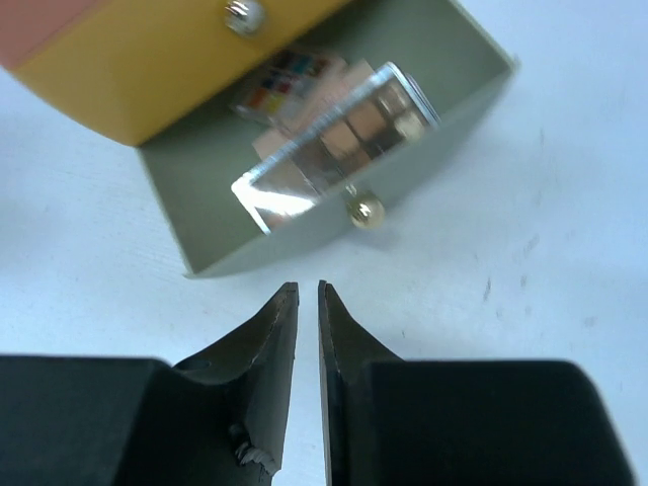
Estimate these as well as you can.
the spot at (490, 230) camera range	27.2 centimetres
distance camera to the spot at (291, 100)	29.4 centimetres
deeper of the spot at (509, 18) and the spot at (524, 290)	the spot at (509, 18)
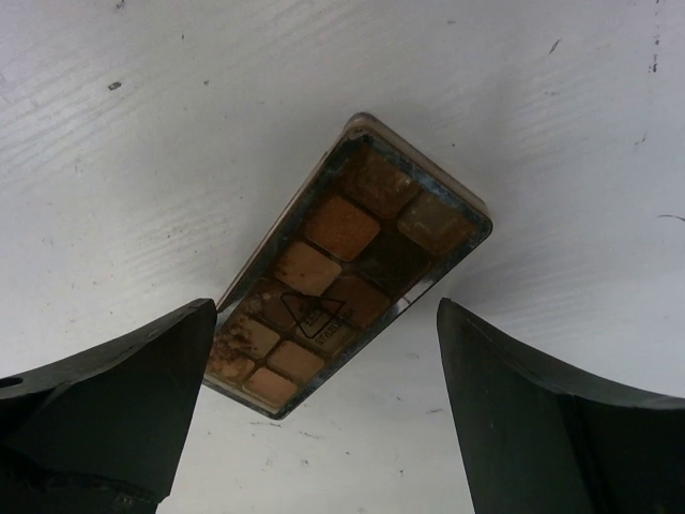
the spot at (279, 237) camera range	13.7 centimetres
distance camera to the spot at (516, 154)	12.0 centimetres
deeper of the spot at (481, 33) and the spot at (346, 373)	the spot at (346, 373)
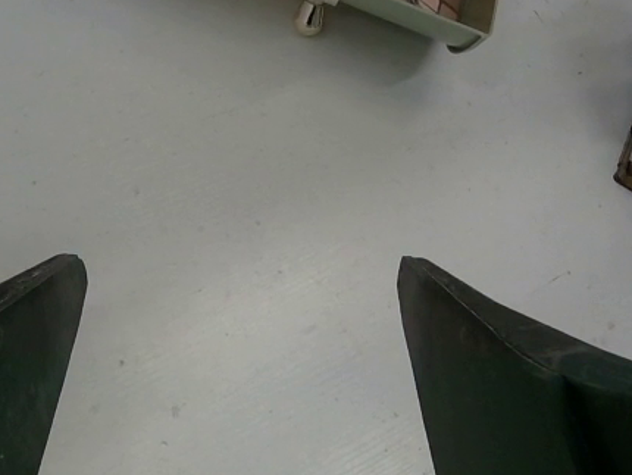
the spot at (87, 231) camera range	37.8 centimetres
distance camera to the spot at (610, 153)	52.5 centimetres
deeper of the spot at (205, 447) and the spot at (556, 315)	the spot at (556, 315)
